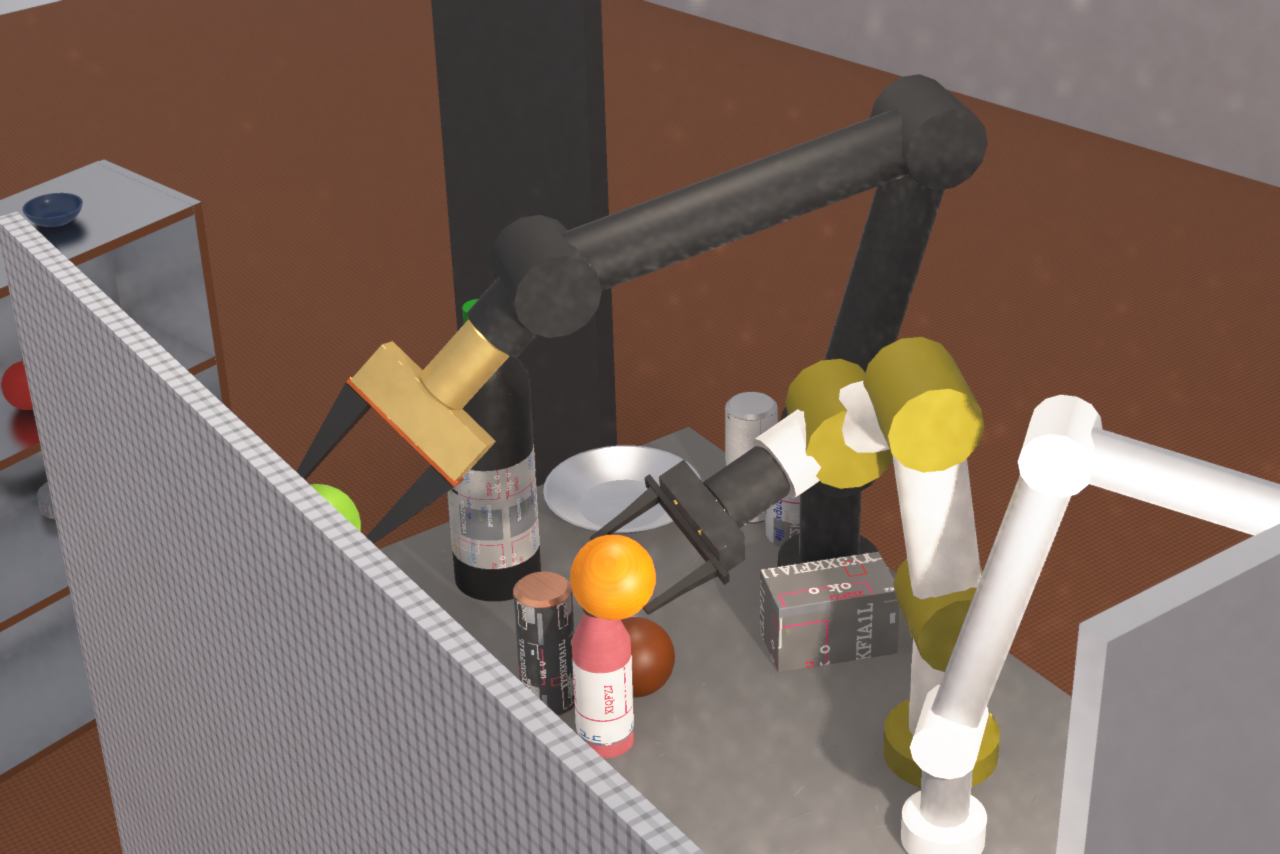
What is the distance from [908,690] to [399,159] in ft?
11.390

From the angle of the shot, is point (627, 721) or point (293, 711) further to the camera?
point (627, 721)

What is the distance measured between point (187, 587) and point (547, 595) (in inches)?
13.77

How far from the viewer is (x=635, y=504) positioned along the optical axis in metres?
1.805

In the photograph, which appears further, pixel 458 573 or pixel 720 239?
pixel 458 573

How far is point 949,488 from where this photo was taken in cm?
175.3

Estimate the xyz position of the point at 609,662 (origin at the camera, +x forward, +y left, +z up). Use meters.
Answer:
(1.895, 0.027, -0.207)

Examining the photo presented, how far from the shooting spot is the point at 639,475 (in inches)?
91.96

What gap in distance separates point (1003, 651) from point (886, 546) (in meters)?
2.119

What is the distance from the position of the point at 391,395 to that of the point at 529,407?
20.8cm

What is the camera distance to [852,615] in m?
2.033

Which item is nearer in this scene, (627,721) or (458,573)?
(627,721)

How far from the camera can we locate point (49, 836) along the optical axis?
3.234 meters

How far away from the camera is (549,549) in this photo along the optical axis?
87.92 inches

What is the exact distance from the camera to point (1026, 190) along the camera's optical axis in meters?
5.034

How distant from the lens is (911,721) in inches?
75.21

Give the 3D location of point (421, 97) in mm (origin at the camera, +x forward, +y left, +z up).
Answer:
(5593, 566, 853)
